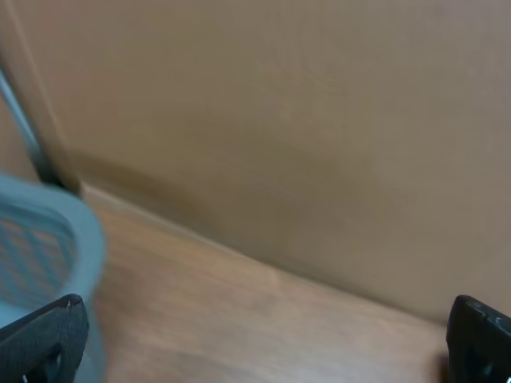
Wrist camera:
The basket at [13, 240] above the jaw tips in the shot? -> yes
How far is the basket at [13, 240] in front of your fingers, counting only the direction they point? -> 20.5 centimetres
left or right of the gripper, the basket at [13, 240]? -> left
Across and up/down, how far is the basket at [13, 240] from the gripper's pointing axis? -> left by 24.0 centimetres, then down by 11.5 centimetres
